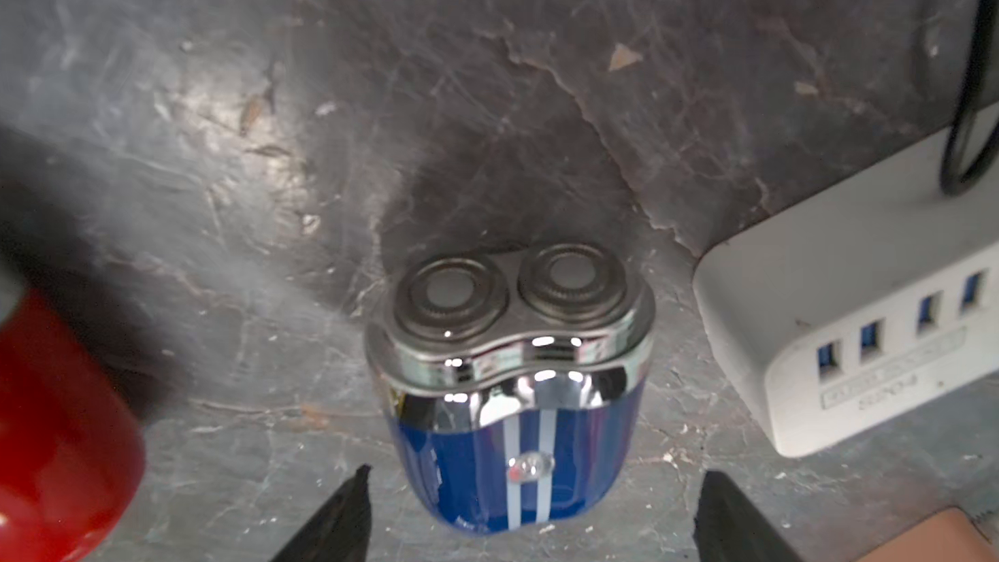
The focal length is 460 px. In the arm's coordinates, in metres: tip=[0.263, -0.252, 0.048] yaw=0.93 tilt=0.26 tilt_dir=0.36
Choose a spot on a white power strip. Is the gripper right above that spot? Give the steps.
White power strip: pixel (866, 299)
Spot straight below the gripper: (527, 493)
Gap right in the picture: about 0.069 m
Gap up in the picture: about 0.036 m
Picture right, in the arm's axes = (cos(yaw), sin(yaw)) = (cos(0.93), sin(0.93)) = (0.598, 0.802)
Picture up, in the arm's axes = (-sin(yaw), cos(yaw)) = (-0.802, 0.598)
Move = gap right * picture right + gap up * picture up = 0.069 * (0.598, 0.802) + 0.036 * (-0.802, 0.598) = (0.012, 0.077) m
Target = tip + move = (0.263, -0.252) + (0.012, 0.077) = (0.275, -0.175) m
Length of the move = sqrt(0.012^2 + 0.077^2) = 0.078 m
Lined up (within 0.02 m)? 0.078 >= 0.02, so no
